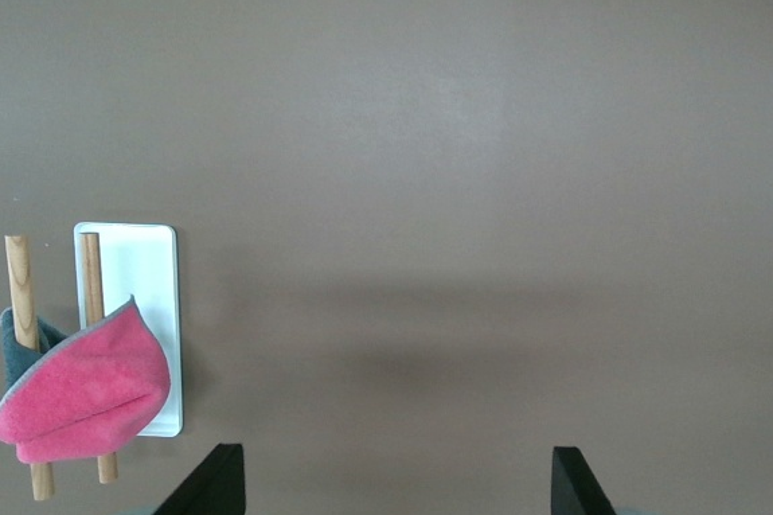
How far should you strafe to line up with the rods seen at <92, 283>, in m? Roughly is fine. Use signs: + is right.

-0.30

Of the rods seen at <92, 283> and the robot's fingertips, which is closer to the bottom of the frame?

The robot's fingertips

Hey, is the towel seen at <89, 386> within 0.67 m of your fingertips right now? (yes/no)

Yes

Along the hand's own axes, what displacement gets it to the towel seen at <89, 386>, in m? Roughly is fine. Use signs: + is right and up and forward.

(-0.29, -0.07, 0.28)

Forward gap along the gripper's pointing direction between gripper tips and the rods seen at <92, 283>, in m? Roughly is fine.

0.30

